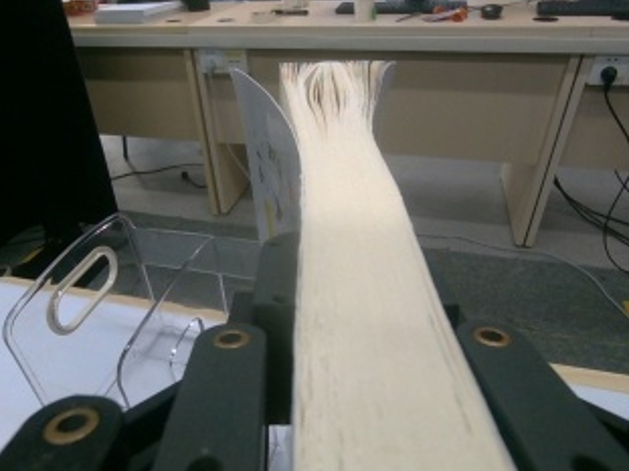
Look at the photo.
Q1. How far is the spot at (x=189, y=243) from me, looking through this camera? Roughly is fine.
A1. 0.4 m

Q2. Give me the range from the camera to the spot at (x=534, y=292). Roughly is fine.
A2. 1.4 m

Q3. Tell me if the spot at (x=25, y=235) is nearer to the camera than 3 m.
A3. yes

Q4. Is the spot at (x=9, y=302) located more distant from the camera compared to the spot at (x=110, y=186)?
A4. no

